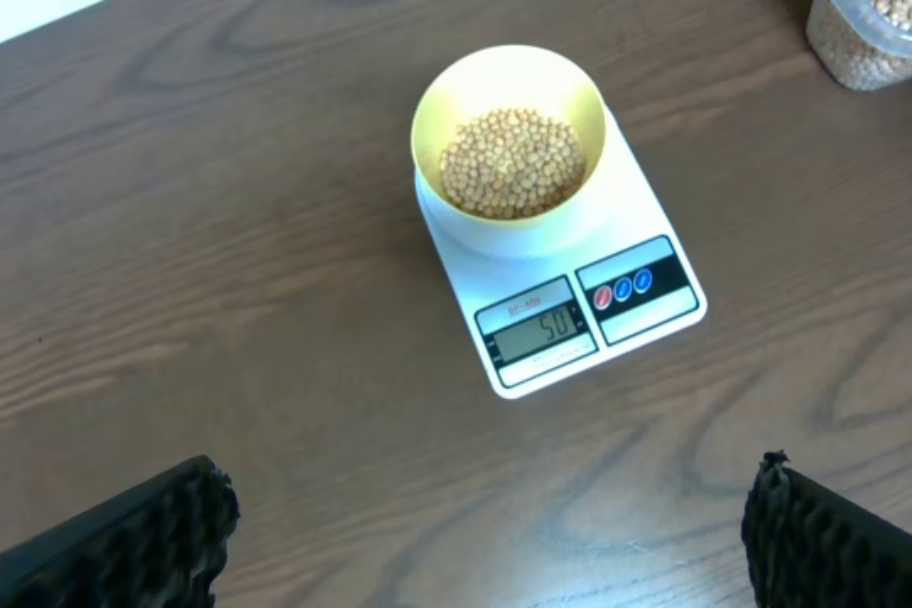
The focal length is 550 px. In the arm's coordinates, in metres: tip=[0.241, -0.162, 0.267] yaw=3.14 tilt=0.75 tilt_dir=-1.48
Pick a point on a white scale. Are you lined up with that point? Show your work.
White scale: pixel (570, 306)
Going straight down, the gripper lands at: (525, 476)
Error right in the picture: about 0.031 m
Error up in the picture: about 0.108 m
Picture right, in the arm's axes = (cos(yaw), sin(yaw)) = (cos(3.14), sin(3.14)) = (-1.000, 0.002)
Picture up, in the arm's axes = (-sin(yaw), cos(yaw)) = (-0.002, -1.000)
Move = error right * picture right + error up * picture up = 0.031 * (-1.000, 0.002) + 0.108 * (-0.002, -1.000) = (-0.031, -0.108) m
New position = tip + move = (0.241, -0.162) + (-0.031, -0.108) = (0.210, -0.270) m
Distance to move = sqrt((-0.031)^2 + (-0.108)^2) = 0.112 m
Lined up (within 0.02 m)? 0.112 >= 0.02, so no
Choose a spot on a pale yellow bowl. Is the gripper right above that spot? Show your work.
Pale yellow bowl: pixel (507, 76)
Going straight down, the gripper lands at: (525, 476)
Error right in the picture: about -0.008 m
Error up in the picture: about 0.248 m
Picture right, in the arm's axes = (cos(yaw), sin(yaw)) = (cos(3.14), sin(3.14)) = (-1.000, 0.002)
Picture up, in the arm's axes = (-sin(yaw), cos(yaw)) = (-0.002, -1.000)
Move = error right * picture right + error up * picture up = -0.008 * (-1.000, 0.002) + 0.248 * (-0.002, -1.000) = (0.008, -0.248) m
New position = tip + move = (0.241, -0.162) + (0.008, -0.248) = (0.249, -0.410) m
Distance to move = sqrt(0.008^2 + (-0.248)^2) = 0.248 m
Lined up (within 0.02 m)? 0.248 >= 0.02, so no
